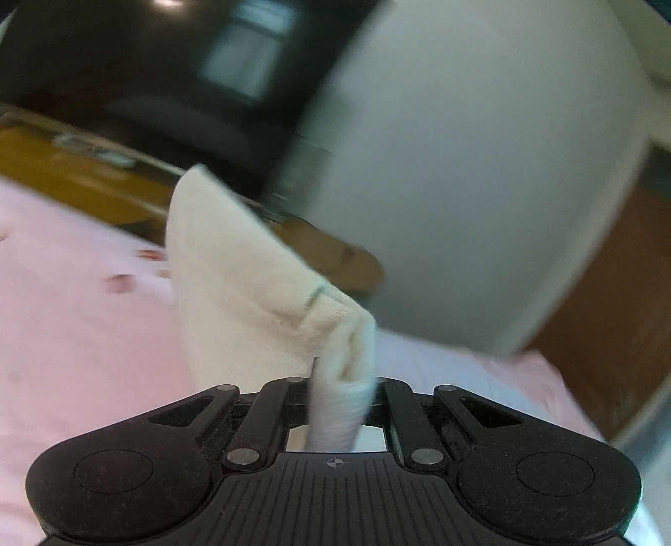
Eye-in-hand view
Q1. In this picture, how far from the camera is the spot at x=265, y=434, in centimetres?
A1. Approximately 7.2 centimetres.

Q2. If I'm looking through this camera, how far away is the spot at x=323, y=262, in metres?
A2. Roughly 0.875 metres from the viewpoint.

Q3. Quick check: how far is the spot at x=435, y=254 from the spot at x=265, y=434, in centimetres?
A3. It comes to 125.2 centimetres.

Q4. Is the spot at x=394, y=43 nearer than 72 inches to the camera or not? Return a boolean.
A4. true

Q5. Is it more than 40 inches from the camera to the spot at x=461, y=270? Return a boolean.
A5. true

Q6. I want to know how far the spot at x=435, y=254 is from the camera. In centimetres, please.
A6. It's roughly 123.4 centimetres from the lens.

